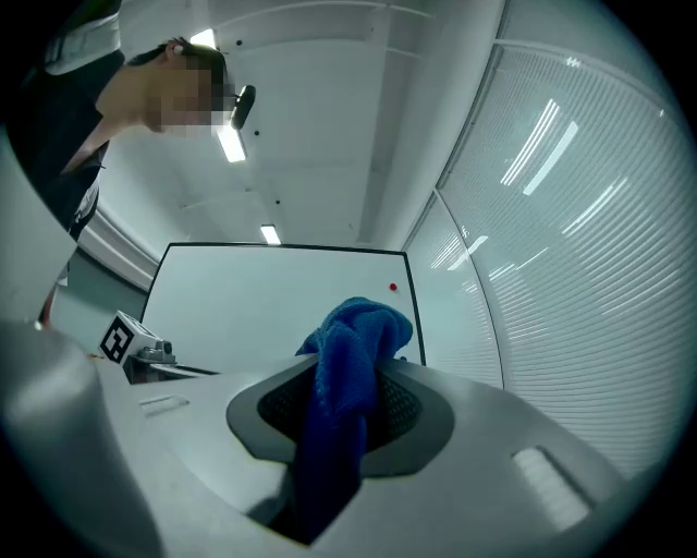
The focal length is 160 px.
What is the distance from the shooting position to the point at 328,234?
2.930 meters

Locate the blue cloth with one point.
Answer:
[356,336]

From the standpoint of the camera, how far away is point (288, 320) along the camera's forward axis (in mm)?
550

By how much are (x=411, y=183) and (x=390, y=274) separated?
1430 mm

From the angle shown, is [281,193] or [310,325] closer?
[310,325]

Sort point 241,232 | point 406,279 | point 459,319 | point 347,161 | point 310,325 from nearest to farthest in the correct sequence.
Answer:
point 310,325 < point 406,279 < point 459,319 < point 347,161 < point 241,232

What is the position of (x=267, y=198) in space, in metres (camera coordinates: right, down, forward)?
(-1.163, -1.110, 2.125)

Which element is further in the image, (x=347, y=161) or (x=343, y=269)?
(x=347, y=161)

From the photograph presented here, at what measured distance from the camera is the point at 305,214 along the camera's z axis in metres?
2.469

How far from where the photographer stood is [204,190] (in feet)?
5.731

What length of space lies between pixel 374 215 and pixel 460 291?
77.93 inches

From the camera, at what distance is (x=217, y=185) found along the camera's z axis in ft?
5.754

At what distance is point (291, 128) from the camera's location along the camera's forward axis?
1.365 meters

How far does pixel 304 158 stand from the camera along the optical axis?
5.571 feet

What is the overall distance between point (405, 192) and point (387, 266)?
148.1 cm

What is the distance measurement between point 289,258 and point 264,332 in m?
0.305

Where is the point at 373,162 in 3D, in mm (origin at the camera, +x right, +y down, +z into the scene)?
(325, -1426, 1834)

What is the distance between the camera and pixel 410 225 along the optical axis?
1683 millimetres
